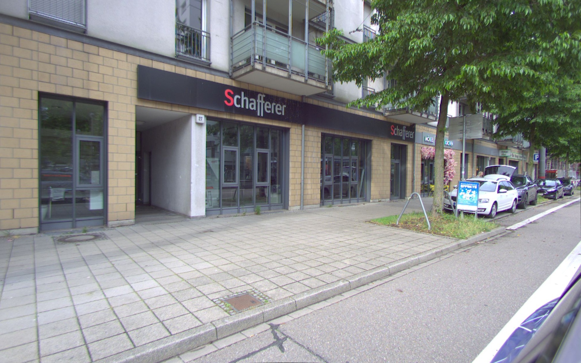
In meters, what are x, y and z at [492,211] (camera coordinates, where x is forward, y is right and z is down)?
(11.20, 7.69, 1.20)

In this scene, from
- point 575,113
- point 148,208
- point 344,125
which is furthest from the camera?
point 575,113

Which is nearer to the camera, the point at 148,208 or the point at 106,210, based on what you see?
the point at 106,210

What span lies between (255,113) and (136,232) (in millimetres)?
5033

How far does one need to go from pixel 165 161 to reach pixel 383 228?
7.36 metres

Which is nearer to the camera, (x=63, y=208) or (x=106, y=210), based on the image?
(x=106, y=210)

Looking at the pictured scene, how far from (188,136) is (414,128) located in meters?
13.0

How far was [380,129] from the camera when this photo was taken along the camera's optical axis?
47.7ft

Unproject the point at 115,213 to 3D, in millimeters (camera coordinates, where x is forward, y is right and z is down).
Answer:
(7399, -4225, 848)

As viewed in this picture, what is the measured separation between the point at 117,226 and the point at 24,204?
183 cm

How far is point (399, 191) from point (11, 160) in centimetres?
1617

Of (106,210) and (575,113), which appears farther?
(575,113)

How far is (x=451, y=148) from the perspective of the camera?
20277 mm

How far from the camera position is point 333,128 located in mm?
12463

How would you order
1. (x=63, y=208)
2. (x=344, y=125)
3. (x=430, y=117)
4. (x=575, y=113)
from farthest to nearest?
1. (x=575, y=113)
2. (x=430, y=117)
3. (x=344, y=125)
4. (x=63, y=208)

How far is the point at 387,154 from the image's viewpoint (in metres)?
15.3

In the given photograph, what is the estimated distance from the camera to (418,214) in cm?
1000

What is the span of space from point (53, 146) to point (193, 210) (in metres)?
4.63

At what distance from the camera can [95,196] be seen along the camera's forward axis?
7627 mm

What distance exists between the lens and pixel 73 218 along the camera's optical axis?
7.18 m

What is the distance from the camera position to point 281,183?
1145 cm

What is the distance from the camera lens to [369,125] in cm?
1409

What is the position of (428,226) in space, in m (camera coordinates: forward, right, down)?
(8.11, 3.84, 1.27)
